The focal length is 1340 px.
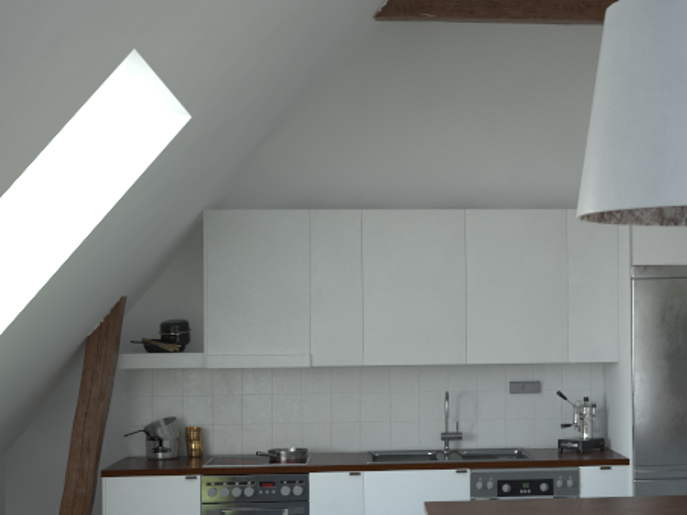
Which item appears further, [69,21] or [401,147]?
[401,147]

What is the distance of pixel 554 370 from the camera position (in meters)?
8.24

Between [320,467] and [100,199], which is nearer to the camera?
[100,199]

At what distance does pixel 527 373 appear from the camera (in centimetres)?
824

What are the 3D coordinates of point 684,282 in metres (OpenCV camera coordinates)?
(1.93, 0.14, 7.48)

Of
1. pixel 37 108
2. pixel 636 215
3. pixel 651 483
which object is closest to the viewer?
pixel 636 215

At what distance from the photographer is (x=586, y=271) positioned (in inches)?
307

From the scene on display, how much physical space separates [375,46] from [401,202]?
98 centimetres

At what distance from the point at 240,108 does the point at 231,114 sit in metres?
0.10

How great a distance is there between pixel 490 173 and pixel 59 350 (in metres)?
2.78

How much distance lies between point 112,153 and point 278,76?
126cm

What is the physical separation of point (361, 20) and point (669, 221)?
4.42 meters

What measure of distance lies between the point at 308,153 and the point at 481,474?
2.26 metres

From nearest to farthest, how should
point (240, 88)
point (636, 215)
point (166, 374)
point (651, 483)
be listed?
point (636, 215) < point (240, 88) < point (651, 483) < point (166, 374)

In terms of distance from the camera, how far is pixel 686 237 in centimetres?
751

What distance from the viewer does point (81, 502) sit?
7629mm

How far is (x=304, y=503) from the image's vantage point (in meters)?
7.48

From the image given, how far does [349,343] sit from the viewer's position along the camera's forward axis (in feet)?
25.6

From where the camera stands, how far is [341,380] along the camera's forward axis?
325 inches

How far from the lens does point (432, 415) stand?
823 cm

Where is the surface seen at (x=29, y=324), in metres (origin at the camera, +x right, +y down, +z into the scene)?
(-1.38, 0.30, 6.17)

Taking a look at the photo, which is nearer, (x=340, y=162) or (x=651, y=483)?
(x=651, y=483)

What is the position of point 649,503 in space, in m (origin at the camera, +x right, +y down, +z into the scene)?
(1.30, 1.05, 5.60)
